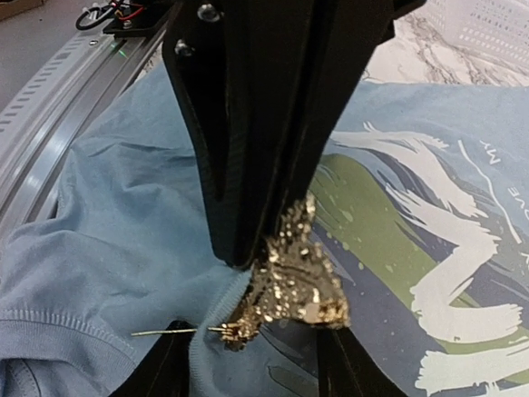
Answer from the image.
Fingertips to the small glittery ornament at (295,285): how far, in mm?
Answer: around 49 millimeters
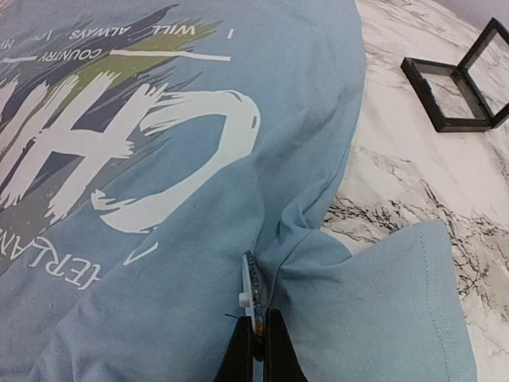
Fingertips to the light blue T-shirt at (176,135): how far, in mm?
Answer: around 106 millimeters
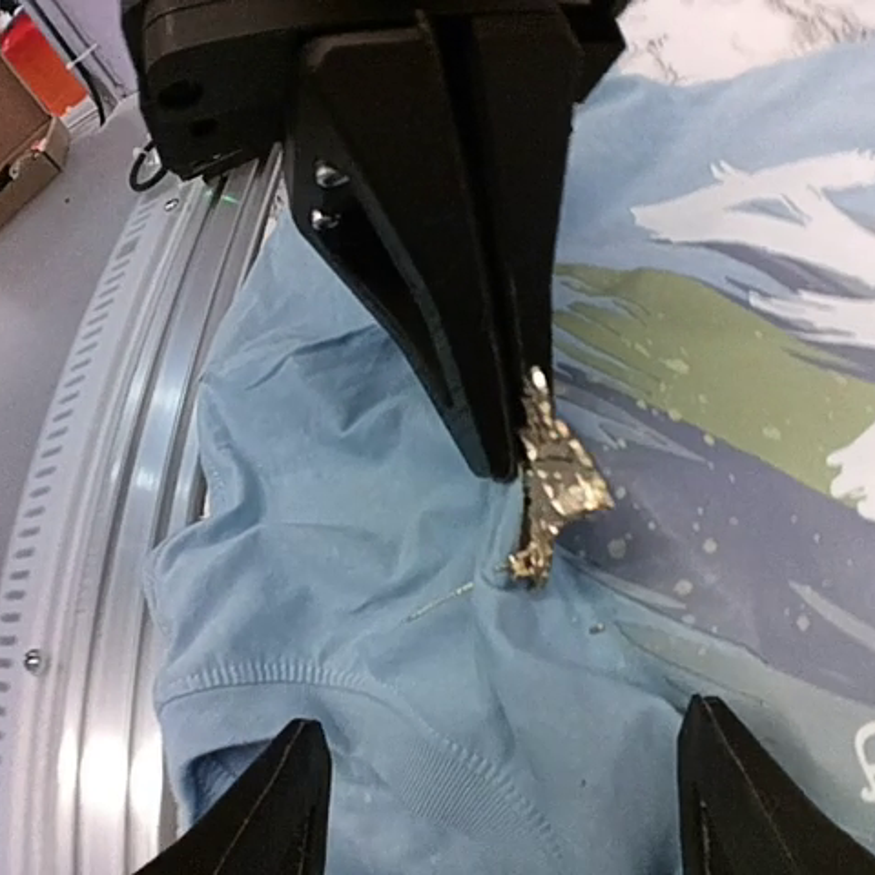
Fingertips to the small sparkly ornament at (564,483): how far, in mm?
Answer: around 46 millimeters
